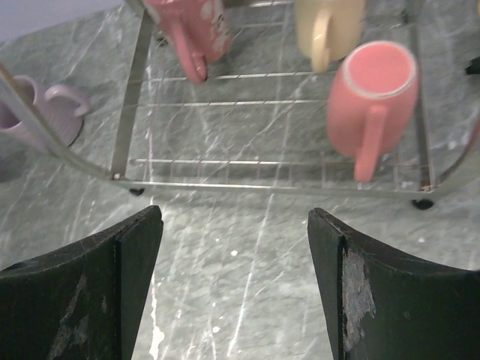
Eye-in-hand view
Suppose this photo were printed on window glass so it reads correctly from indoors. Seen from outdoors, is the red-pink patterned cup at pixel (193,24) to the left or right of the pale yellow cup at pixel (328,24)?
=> Right
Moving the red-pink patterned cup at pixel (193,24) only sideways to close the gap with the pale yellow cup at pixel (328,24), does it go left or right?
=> Right
